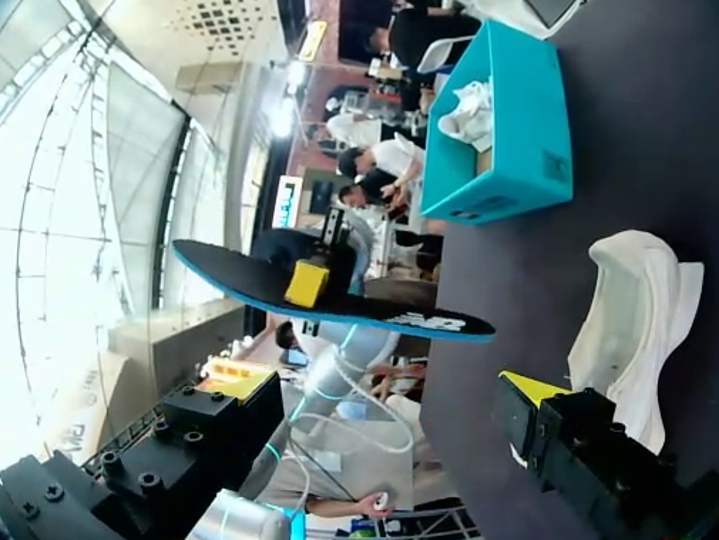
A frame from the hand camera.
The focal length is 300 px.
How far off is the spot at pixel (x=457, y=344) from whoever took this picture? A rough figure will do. The camera is 72 cm from the spot at pixel (x=457, y=344).
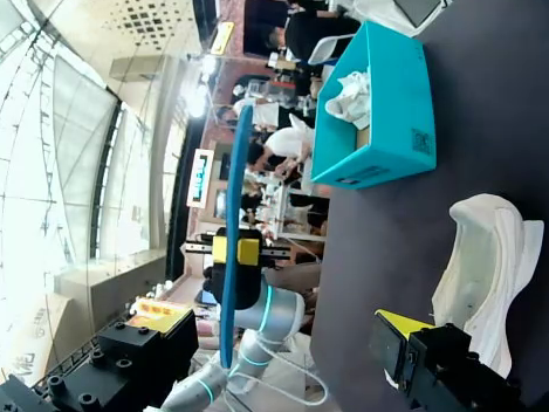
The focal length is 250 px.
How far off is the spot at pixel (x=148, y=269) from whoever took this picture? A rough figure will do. The camera is 570 cm from the spot at pixel (x=148, y=269).
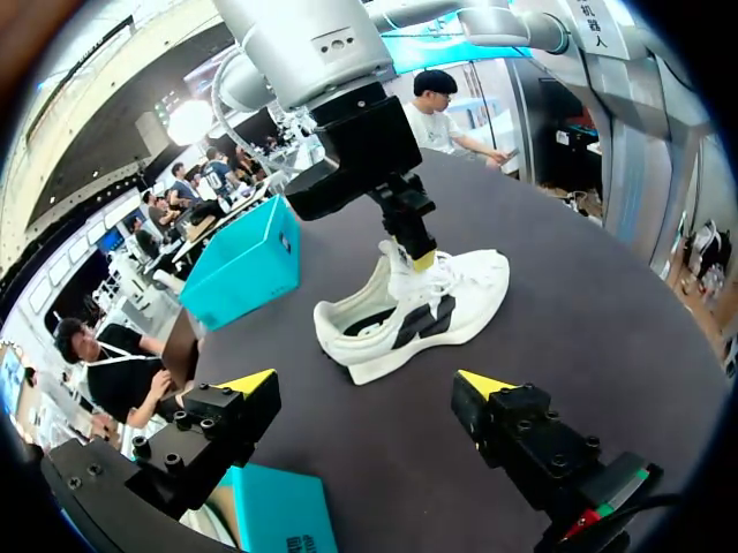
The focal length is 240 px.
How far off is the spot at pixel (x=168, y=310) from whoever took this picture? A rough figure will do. The camera is 262 cm from the spot at pixel (x=168, y=310).
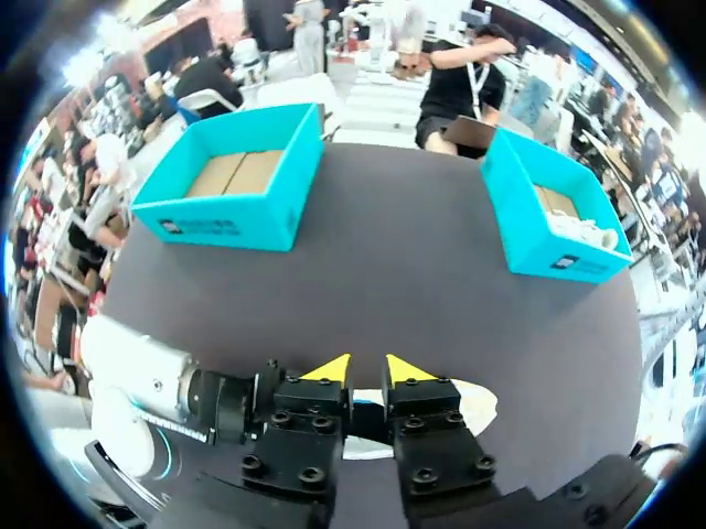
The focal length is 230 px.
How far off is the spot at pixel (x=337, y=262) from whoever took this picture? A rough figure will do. The camera is 39 cm from the spot at pixel (x=337, y=262).
